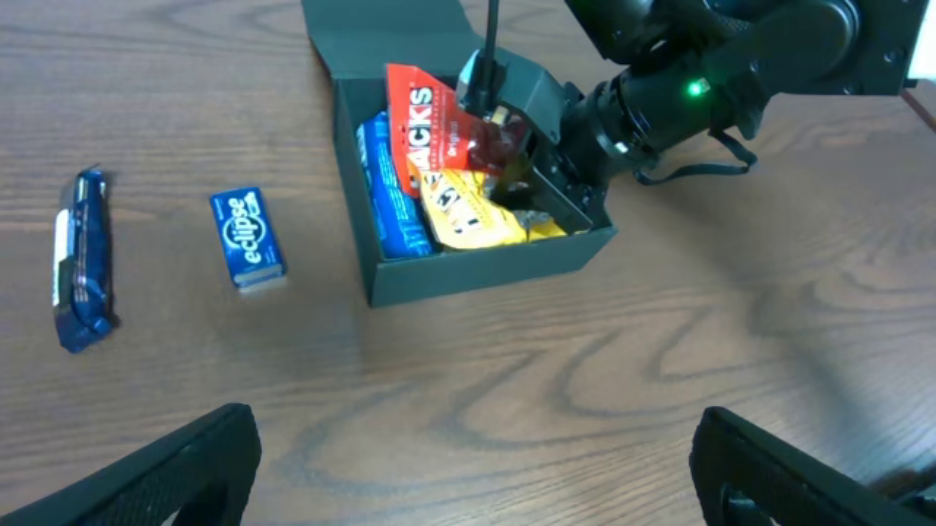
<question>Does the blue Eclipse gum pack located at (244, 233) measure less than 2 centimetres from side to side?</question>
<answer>Nope.</answer>
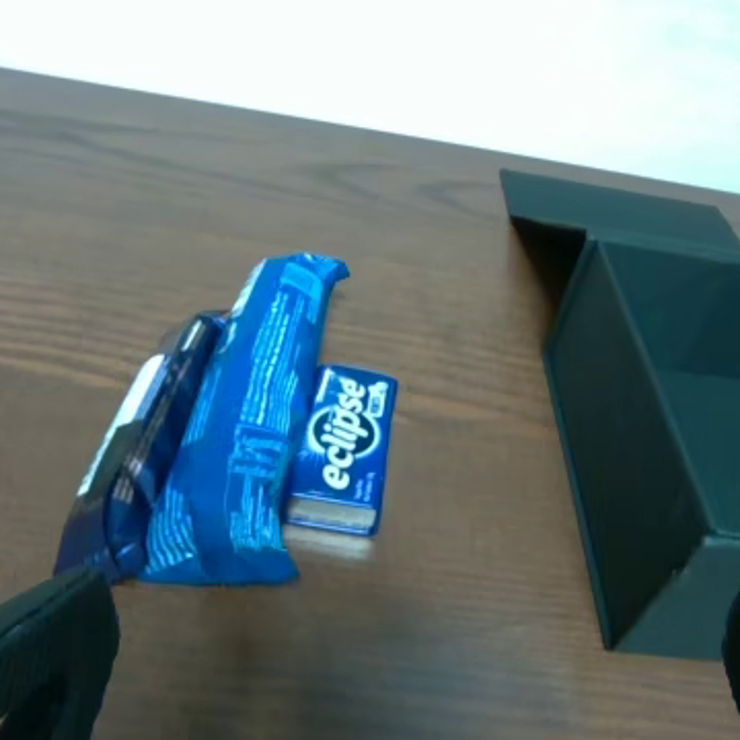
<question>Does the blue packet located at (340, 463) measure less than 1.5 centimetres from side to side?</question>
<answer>Nope.</answer>
